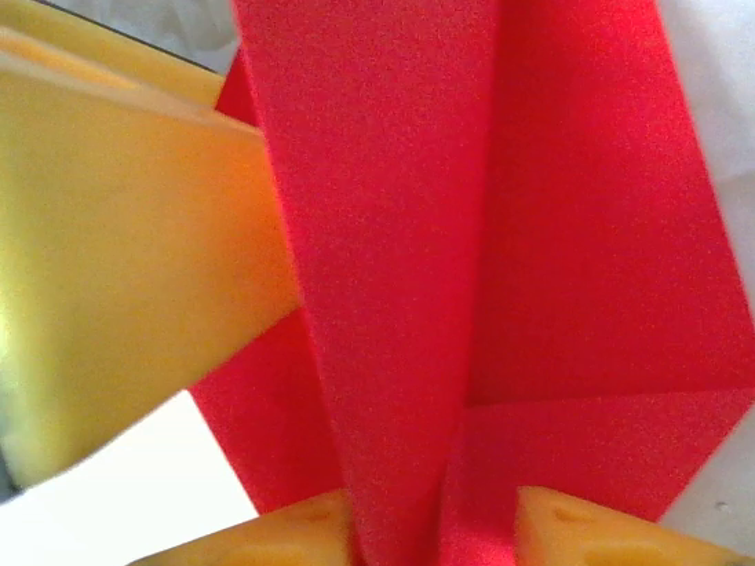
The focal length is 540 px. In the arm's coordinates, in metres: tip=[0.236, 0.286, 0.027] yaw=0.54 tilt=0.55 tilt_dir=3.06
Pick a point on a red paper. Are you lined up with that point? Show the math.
Red paper: at (580, 306)
Going straight down, the gripper lands at: (459, 498)
Error right in the image ≈ 0.019 m
Error up in the image ≈ 0.035 m
Image right, in the arm's axes = (cos(yaw), sin(yaw)) = (cos(0.54), sin(0.54)) = (0.858, 0.514)
Image up, in the arm's axes = (-sin(yaw), cos(yaw)) = (-0.514, 0.858)
Move = error right × image right + error up × image up = 0.019 × (0.858, 0.514) + 0.035 × (-0.514, 0.858) = (-0.002, 0.040) m
New position = tip + move = (0.236, 0.286) + (-0.002, 0.040) = (0.234, 0.326) m
Length of the move = √((-0.002)² + 0.040²) = 0.040 m
Lined up (within 0.02 m)? 0.040 ≥ 0.02, so no
